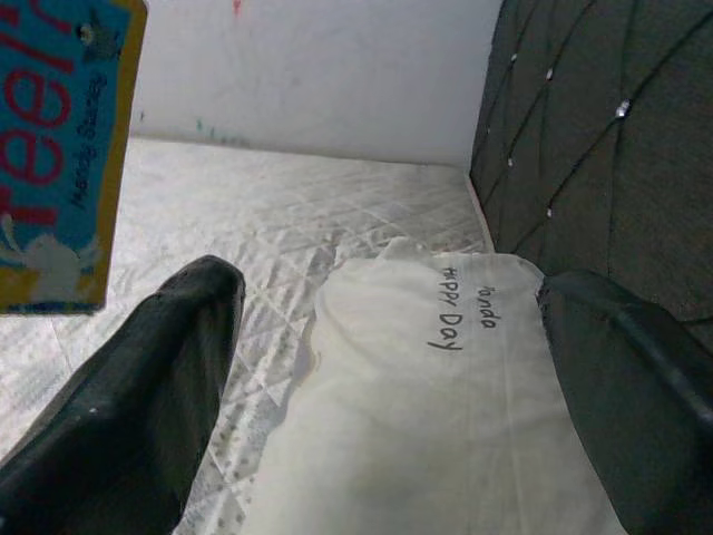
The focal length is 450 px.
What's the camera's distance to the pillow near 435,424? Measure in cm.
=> 35.3
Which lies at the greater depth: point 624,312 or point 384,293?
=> point 384,293
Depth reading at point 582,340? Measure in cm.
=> 8.6
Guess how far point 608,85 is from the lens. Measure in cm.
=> 50.8
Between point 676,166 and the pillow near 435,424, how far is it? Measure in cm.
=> 29.0
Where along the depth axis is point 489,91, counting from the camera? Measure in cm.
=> 115.0
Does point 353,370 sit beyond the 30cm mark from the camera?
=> Yes
